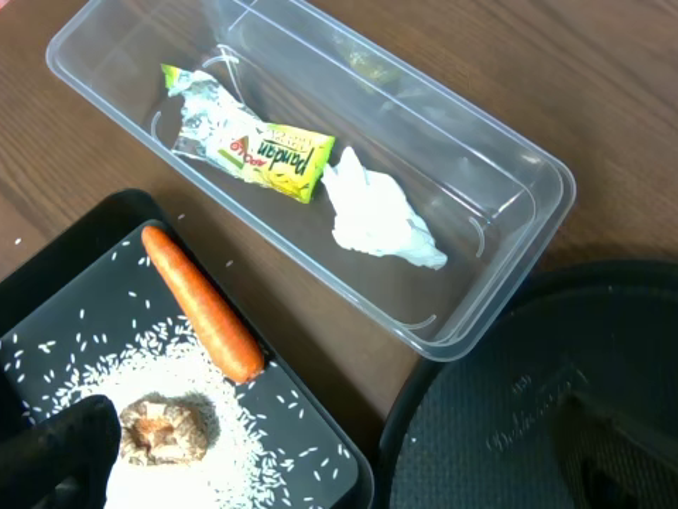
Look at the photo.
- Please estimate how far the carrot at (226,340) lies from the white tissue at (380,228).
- roughly 129 mm
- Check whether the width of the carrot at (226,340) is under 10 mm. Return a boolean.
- False
